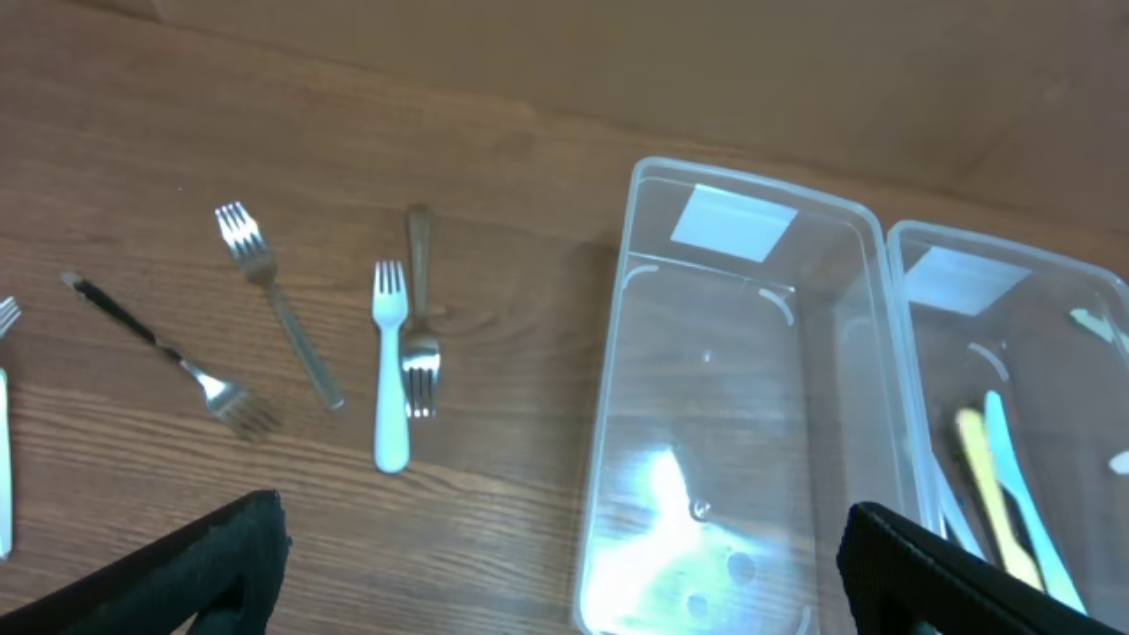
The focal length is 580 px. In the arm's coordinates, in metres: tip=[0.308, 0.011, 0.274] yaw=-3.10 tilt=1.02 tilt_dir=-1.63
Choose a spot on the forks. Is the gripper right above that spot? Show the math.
Forks: at (390, 360)
Spot straight below the gripper: (485, 628)
Error right in the picture: about -0.079 m
Error up in the picture: about 0.164 m
Picture right, in the arm's axes = (cos(yaw), sin(yaw)) = (cos(-3.10), sin(-3.10)) = (-0.999, -0.042)
Picture up, in the arm's axes = (-sin(yaw), cos(yaw)) = (0.042, -0.999)
Move = error right * picture right + error up * picture up = -0.079 * (-0.999, -0.042) + 0.164 * (0.042, -0.999) = (0.086, -0.161) m
Goal = tip + move = (0.308, 0.011) + (0.086, -0.161) = (0.394, -0.150) m
Length of the move = sqrt(0.086^2 + (-0.161)^2) = 0.183 m
Lined up (within 0.02 m)? 0.183 >= 0.02, so no
